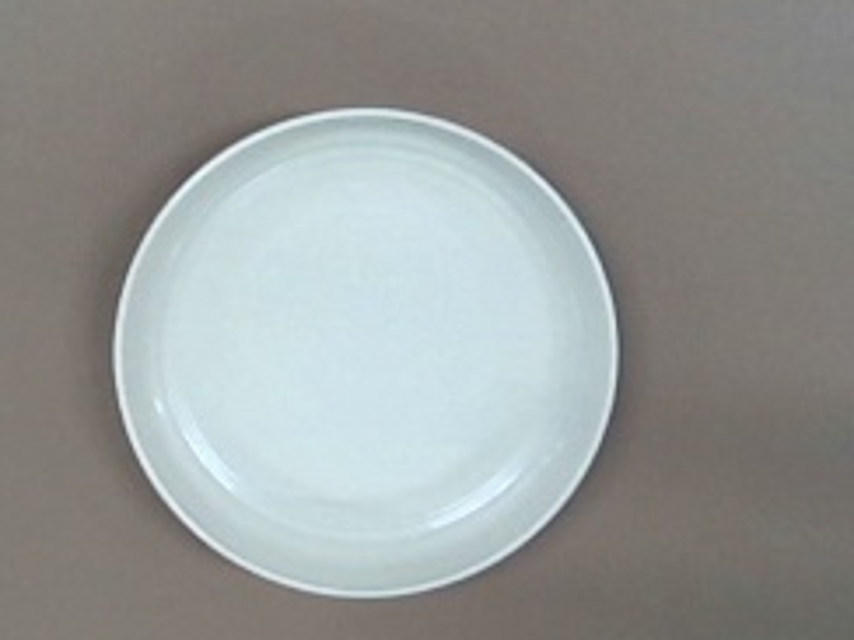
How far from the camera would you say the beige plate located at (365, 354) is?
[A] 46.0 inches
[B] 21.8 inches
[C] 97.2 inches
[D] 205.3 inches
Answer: [B]
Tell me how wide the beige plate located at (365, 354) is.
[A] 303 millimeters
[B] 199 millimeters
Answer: [B]
